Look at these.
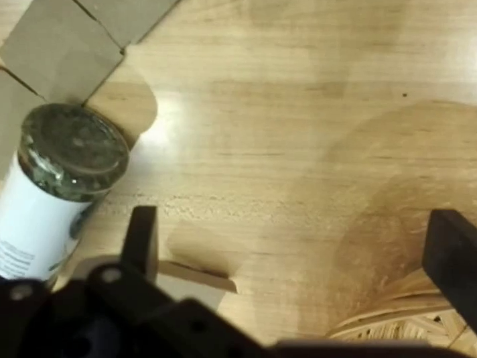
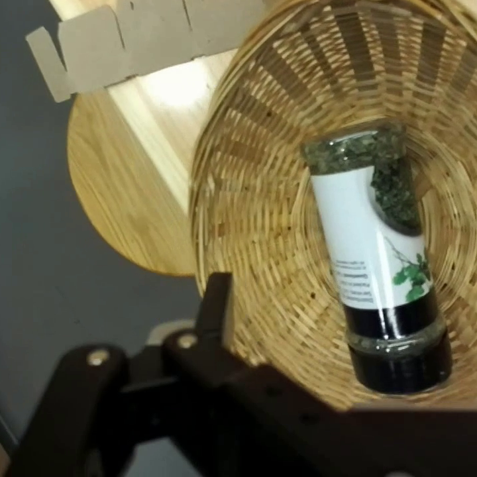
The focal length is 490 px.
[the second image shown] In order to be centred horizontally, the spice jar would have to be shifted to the left.
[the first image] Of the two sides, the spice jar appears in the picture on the left.
